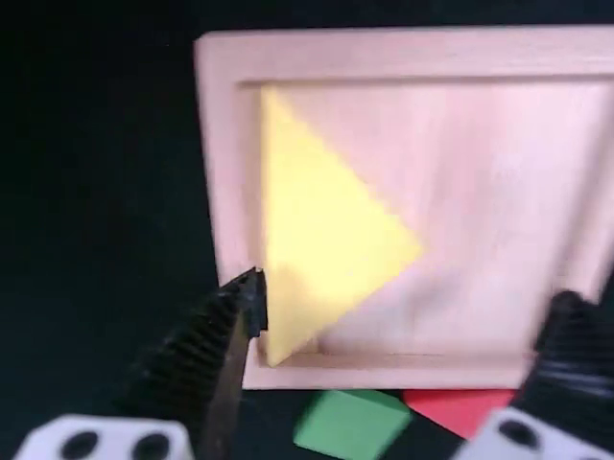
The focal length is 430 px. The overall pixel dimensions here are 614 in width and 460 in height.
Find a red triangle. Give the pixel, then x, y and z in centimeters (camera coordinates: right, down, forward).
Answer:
(457, 407), at (6.2, 7.3, 17.3)

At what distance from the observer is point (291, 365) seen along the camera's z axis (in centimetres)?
15.9

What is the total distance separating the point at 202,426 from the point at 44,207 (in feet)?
0.327

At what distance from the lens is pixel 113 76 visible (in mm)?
123

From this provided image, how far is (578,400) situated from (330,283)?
0.076m

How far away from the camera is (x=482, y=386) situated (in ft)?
0.548

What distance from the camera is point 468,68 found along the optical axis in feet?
0.394

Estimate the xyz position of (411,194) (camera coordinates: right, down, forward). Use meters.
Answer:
(0.034, -0.009, 0.136)

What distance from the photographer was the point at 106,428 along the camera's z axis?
74 mm

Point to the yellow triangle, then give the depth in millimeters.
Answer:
(318,259), 138 millimeters

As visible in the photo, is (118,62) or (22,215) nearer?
(118,62)

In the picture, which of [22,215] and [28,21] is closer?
[28,21]

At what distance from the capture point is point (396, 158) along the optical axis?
0.131 m

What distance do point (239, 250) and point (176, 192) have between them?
0.090 feet

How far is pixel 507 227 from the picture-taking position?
141mm

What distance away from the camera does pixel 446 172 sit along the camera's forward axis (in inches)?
5.24

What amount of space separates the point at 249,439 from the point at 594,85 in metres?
0.184

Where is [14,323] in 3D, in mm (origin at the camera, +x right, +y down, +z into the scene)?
(-106, 37, 162)
